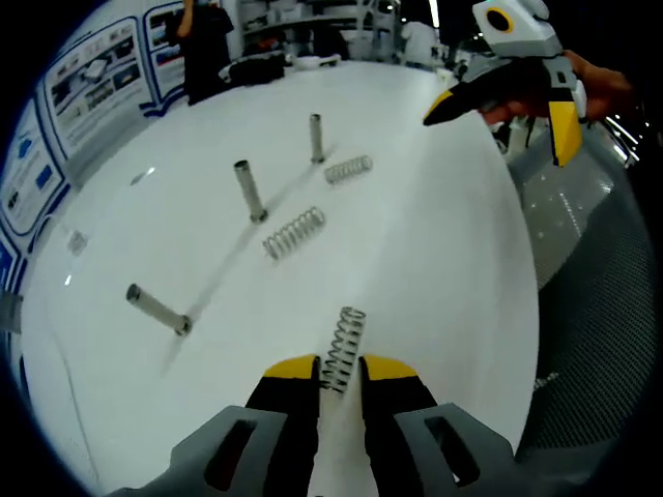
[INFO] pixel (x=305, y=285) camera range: 5.9 inches
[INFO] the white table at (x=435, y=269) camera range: 6.1 inches
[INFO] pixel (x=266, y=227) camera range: 7.2 inches
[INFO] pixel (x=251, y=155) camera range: 10.2 inches
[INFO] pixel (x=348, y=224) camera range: 7.2 inches
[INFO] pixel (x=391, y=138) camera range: 11.0 inches
